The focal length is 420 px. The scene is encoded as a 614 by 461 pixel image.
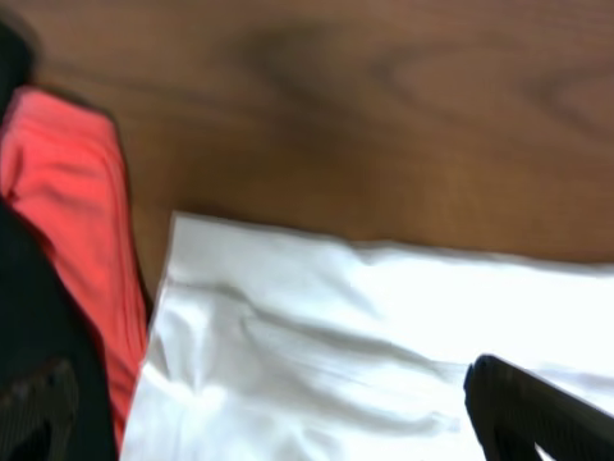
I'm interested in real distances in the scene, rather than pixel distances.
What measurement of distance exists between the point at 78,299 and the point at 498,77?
0.303m

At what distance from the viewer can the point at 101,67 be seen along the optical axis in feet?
0.834

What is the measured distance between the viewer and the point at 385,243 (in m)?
0.260

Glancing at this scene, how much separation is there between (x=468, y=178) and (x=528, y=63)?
0.101 m

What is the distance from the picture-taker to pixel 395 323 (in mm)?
249

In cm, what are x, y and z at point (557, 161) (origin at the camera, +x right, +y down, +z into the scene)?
(16.6, -4.6, 29.0)

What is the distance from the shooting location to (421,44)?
0.959 ft

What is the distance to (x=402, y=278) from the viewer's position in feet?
0.839

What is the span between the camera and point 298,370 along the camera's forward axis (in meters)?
0.234

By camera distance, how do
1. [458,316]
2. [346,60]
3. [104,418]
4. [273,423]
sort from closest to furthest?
[104,418], [273,423], [458,316], [346,60]

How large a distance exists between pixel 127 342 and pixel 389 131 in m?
0.204

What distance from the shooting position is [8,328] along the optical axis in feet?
0.666

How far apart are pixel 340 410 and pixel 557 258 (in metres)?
0.167

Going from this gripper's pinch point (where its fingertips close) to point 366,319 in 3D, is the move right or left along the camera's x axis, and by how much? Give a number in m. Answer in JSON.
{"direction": "right", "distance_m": 0.043}

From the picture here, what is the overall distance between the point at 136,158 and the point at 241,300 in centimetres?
10.8

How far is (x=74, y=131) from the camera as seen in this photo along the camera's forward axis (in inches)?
9.11

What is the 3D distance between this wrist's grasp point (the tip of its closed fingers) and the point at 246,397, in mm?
145

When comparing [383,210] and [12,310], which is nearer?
[12,310]

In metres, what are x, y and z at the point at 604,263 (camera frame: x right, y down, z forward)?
(0.189, 0.021, 0.280)

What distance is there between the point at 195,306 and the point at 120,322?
0.040m

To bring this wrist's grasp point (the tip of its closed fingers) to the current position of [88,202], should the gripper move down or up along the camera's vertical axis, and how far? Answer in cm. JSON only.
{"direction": "up", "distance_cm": 5.0}

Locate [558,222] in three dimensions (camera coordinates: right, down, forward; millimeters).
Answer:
(161, -5, 281)

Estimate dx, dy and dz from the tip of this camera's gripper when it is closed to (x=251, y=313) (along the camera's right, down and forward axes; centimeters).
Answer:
(-2.3, 1.4, 14.2)

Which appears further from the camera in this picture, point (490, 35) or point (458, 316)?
point (490, 35)

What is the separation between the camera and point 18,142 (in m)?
0.224

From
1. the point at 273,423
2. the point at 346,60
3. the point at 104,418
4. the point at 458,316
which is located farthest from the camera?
the point at 346,60

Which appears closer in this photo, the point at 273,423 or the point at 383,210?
the point at 273,423
